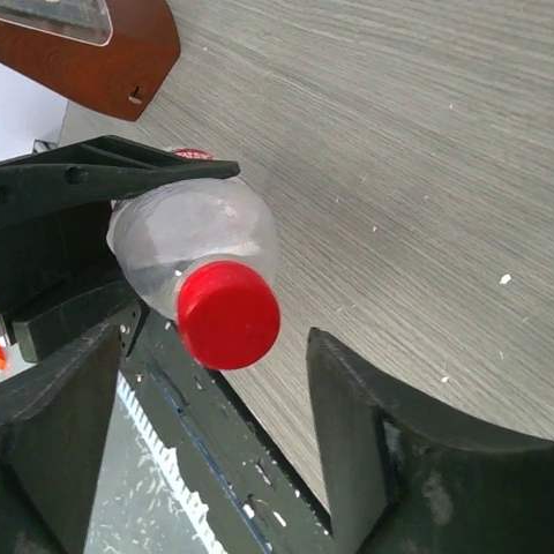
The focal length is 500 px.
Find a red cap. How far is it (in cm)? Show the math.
Position in the image: (227, 315)
Endpoints: (213, 262), (243, 368)
Apparent span = sqrt((243 - 213)^2 + (368 - 262)^2) = 110 px
Real span ≈ 3.4 cm
Depth = focal length * real span / apparent span = 500 * 3.4 / 110 = 15.5 cm
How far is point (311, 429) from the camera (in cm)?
34.1
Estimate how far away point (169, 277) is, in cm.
19.3
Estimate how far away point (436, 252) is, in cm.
27.1
